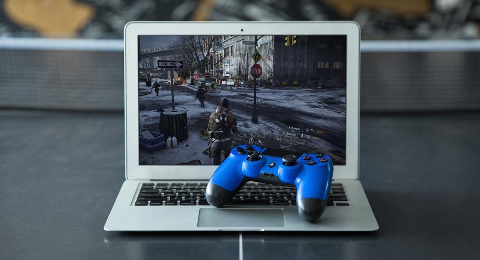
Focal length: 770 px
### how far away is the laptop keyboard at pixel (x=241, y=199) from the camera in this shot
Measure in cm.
It's 100.1 centimeters away.

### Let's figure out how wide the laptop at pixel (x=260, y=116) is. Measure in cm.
I'd put it at 32.2 centimeters.

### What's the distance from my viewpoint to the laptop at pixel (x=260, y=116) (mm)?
I'd estimate 1049 millimeters.

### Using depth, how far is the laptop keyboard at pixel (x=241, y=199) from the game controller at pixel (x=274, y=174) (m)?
roughly 0.067 meters

